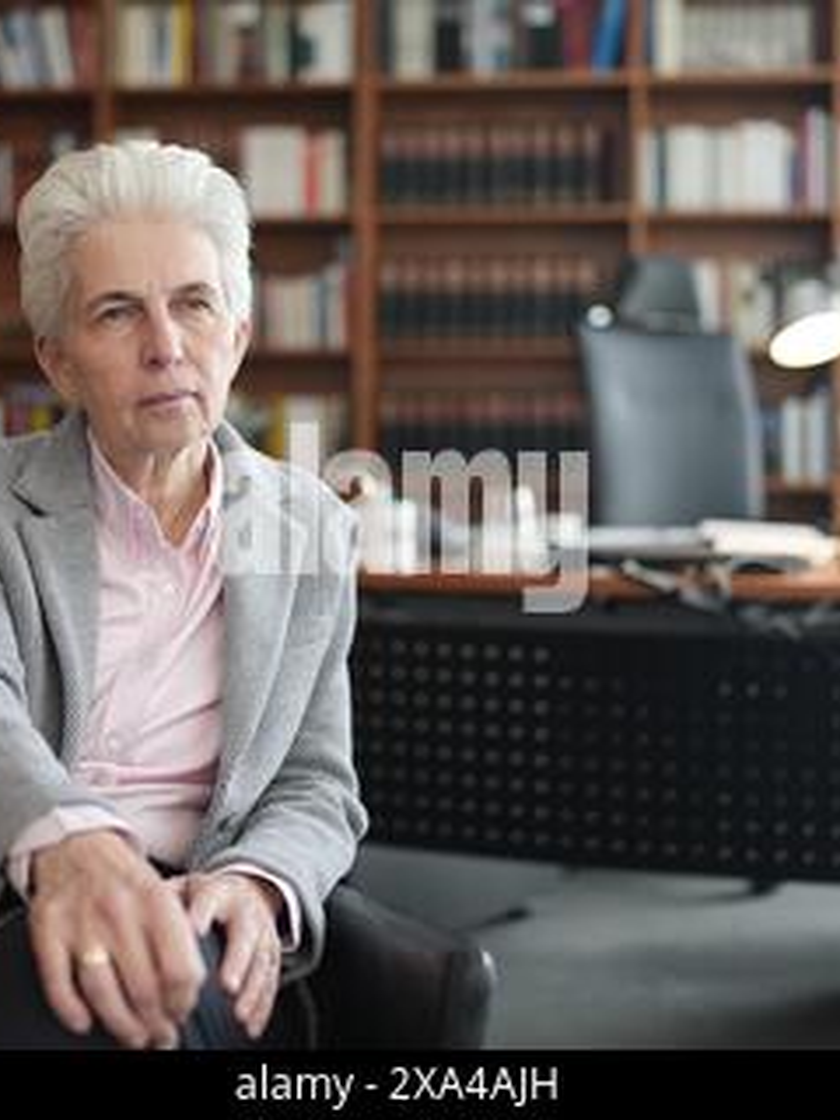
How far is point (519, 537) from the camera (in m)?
3.176
